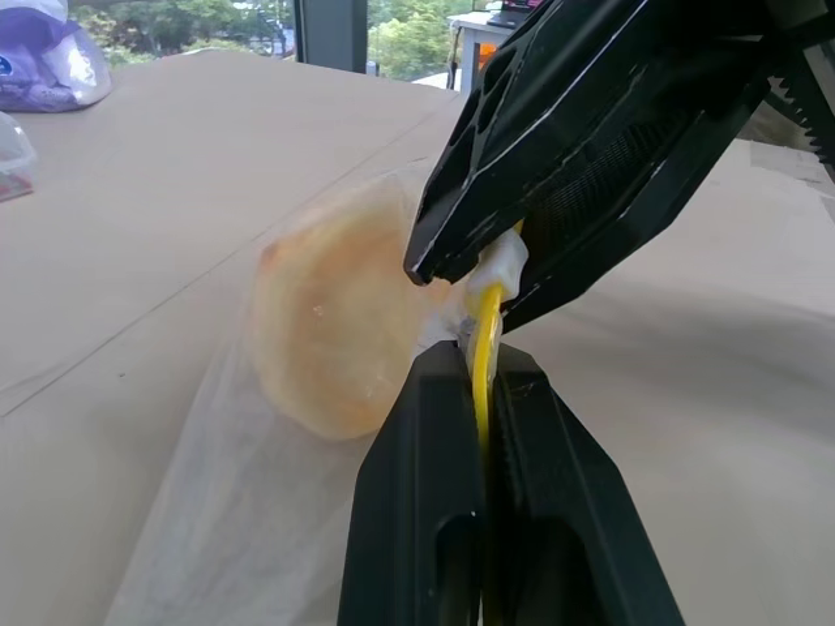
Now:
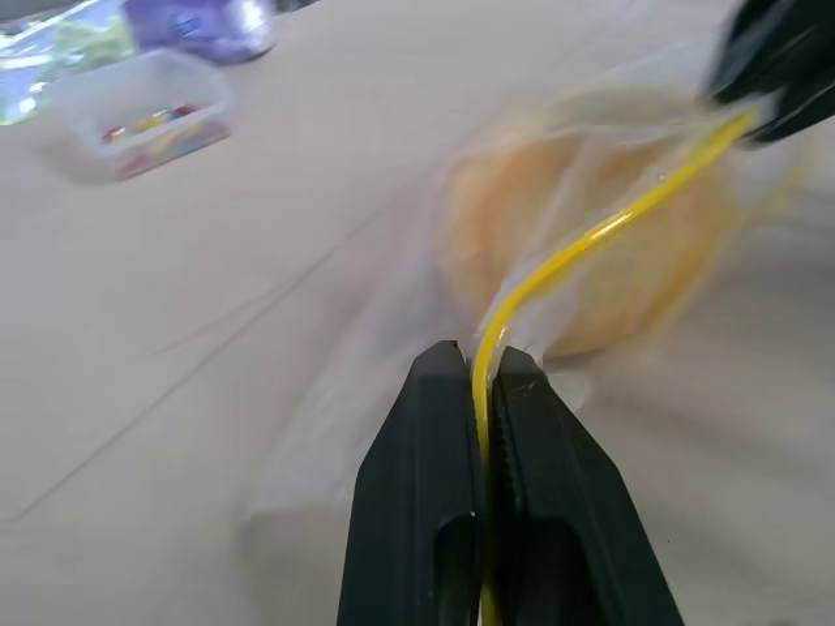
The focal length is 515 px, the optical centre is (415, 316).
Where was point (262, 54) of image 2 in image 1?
[90, 105]
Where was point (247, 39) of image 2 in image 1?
[74, 89]
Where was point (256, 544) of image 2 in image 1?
out of view
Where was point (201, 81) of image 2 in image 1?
[4, 130]
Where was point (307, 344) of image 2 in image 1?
[75, 433]
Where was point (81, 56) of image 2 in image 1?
out of view
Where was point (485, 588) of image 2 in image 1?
on the gripper
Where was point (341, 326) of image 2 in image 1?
[118, 412]
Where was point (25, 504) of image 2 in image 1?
out of view
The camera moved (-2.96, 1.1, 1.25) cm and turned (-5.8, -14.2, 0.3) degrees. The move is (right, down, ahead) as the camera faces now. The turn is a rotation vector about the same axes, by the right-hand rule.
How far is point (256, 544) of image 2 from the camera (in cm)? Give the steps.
In image 1: out of view, so can't triangulate
Depth: about 13.5 cm
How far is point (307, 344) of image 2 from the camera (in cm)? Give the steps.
In image 1: (75, 433)
Lens distortion: small
Without the rotation = (75, 433) rotated by (5.8, 14.2, -0.3) degrees = (240, 370)
Parallax in x = 240 - 307 = -67 px
Pixels from centre = 240 - 415 = -175 px
Depth = (focal length * move right - pixels from centre * move ahead) / parallax = (515 * (-2.96) - (-175) * 1.25) / (-67) = (-1524.4 - (-218.75)) / (-67) = -1305.65 / (-67) = 19.5 cm
